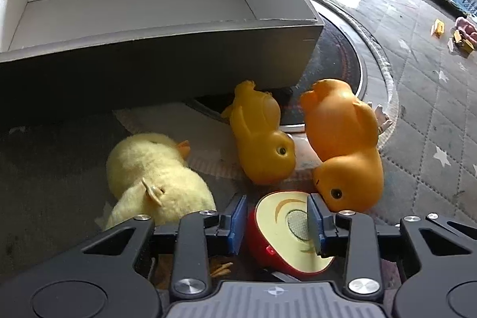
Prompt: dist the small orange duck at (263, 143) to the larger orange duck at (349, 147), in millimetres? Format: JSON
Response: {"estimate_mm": 56}

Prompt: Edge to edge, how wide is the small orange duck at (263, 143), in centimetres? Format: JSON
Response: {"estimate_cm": 3.1}

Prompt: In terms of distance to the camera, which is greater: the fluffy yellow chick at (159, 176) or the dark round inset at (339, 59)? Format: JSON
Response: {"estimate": "dark round inset"}

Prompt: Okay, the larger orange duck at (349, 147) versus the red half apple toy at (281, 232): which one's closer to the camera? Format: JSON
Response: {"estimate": "red half apple toy"}

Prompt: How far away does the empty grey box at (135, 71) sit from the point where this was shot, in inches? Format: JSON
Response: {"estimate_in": 6.8}

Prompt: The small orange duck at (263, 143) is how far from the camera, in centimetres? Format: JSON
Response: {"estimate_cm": 17.6}

